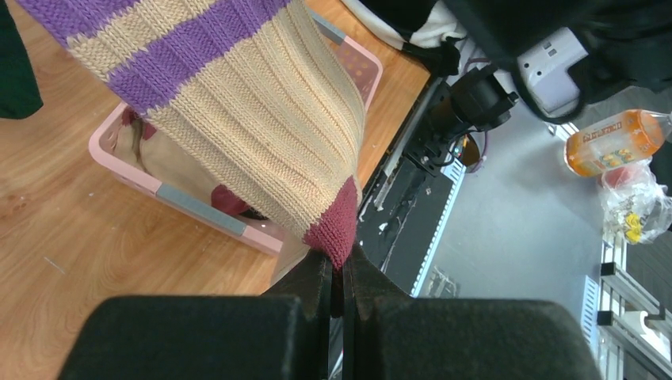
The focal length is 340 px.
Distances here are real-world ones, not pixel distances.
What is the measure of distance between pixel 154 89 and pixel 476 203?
57.0 cm

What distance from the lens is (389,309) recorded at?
0.034 meters

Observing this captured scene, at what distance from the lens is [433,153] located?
1.827 ft

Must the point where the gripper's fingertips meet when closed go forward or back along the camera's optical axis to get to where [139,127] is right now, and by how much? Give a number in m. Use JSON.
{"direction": "forward", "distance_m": 0.163}

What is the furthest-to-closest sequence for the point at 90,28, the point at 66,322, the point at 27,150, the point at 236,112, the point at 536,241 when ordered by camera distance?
1. the point at 536,241
2. the point at 27,150
3. the point at 66,322
4. the point at 236,112
5. the point at 90,28

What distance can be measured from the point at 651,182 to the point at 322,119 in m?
0.899

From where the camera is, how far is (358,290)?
81mm

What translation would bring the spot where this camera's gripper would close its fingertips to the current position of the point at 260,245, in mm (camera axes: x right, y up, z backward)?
(-76, -31, -174)

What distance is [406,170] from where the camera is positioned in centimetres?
53.3

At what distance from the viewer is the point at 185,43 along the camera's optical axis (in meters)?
0.090

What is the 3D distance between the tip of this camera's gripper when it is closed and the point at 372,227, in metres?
0.328

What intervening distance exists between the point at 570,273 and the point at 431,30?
1.711ft

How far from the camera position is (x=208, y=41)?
0.094 m

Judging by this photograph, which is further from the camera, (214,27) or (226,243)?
(226,243)

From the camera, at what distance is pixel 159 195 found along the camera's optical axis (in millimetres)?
285

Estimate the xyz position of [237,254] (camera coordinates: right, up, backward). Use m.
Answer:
(-0.116, -0.068, -0.380)

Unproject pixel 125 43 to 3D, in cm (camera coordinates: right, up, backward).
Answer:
(-5.3, 3.7, -8.3)

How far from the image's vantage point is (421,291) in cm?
47.5

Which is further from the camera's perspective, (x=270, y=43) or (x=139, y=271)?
(x=139, y=271)

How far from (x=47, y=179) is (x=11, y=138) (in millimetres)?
49

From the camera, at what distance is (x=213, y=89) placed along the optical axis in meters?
0.096

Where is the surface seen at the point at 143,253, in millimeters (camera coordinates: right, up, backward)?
(-198, -60, -339)

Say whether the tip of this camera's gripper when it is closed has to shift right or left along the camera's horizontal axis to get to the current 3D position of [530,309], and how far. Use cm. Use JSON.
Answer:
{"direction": "right", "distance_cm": 1.9}

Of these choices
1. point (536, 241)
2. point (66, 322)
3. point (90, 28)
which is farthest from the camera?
point (536, 241)

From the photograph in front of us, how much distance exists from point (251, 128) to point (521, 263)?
61.1 cm

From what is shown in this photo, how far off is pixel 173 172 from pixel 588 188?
2.779 feet

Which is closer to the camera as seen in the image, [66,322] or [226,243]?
[66,322]
